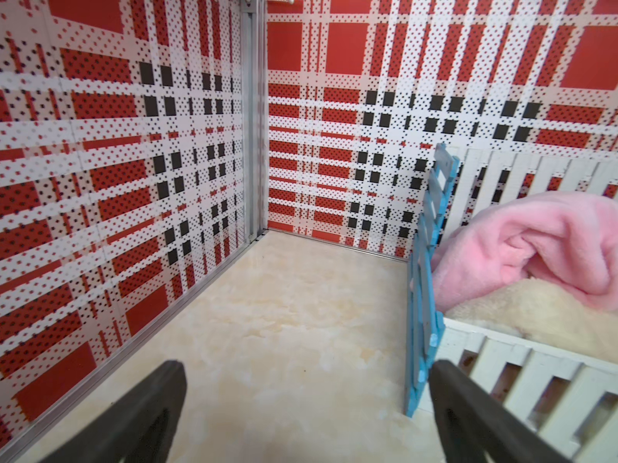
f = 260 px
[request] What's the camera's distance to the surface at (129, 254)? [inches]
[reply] 13.2 inches.
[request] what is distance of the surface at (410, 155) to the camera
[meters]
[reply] 0.501 meters.
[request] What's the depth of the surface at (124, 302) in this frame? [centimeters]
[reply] 34.1 centimeters.
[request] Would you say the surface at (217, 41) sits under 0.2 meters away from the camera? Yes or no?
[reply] No.
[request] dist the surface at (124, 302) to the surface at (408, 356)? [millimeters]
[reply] 368 millimeters.
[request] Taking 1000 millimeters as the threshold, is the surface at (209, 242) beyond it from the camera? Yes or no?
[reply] No.
